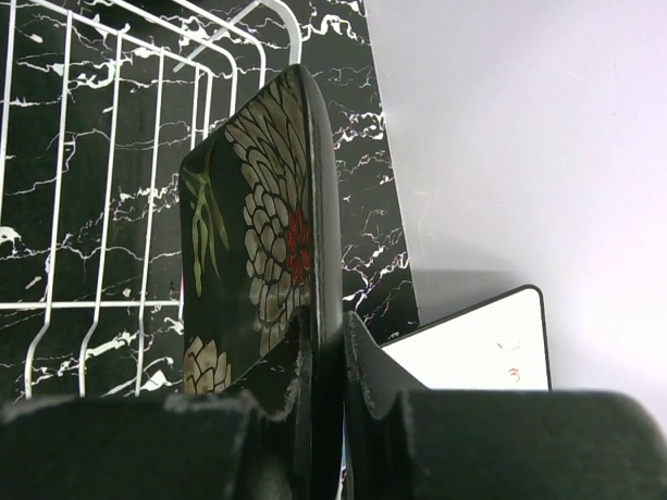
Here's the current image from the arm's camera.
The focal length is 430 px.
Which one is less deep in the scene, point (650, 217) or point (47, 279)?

point (47, 279)

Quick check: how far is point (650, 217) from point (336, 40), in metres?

0.434

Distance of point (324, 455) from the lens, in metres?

0.104

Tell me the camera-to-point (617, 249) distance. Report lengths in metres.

0.510

